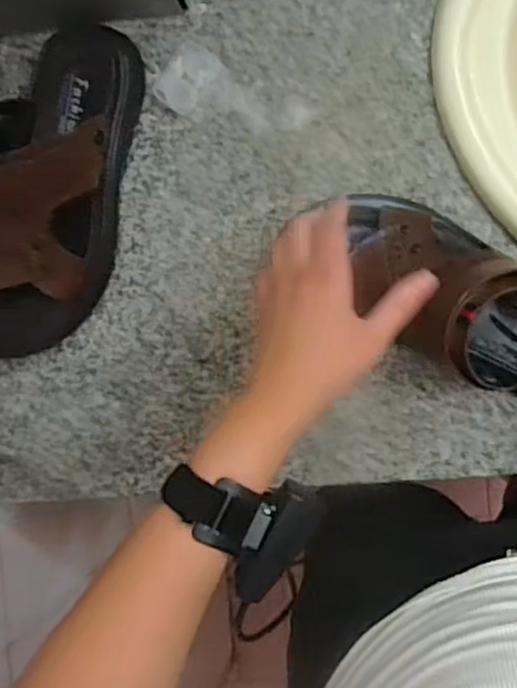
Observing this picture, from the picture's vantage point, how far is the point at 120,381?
616 mm

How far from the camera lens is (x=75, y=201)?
22.49 inches

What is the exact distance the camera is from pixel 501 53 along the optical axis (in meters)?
0.53

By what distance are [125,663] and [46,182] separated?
34.2 centimetres

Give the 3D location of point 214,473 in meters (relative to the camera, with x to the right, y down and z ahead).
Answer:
(-0.024, 0.071, 0.397)

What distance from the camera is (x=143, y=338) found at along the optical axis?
2.000ft

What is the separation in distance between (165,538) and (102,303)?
0.894ft

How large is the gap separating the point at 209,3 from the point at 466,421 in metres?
0.42

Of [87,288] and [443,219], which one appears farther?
[87,288]

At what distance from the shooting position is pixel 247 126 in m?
0.58

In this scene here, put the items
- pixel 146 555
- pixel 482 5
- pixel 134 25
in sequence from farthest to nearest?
pixel 134 25 > pixel 482 5 > pixel 146 555

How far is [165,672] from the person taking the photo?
0.38m

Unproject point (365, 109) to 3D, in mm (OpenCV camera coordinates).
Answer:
(89, -196, 562)

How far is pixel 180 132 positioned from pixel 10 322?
0.708 feet

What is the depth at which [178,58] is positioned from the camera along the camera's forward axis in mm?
576

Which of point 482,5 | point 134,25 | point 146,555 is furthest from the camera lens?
point 134,25

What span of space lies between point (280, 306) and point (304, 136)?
0.20 meters

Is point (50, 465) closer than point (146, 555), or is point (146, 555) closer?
point (146, 555)

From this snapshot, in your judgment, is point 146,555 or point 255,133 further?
point 255,133

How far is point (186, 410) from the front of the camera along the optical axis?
1.977 feet

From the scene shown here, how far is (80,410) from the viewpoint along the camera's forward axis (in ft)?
2.05

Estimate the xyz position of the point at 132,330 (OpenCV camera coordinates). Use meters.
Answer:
(-0.107, -0.013, 0.611)

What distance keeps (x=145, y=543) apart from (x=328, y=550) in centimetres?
59.4
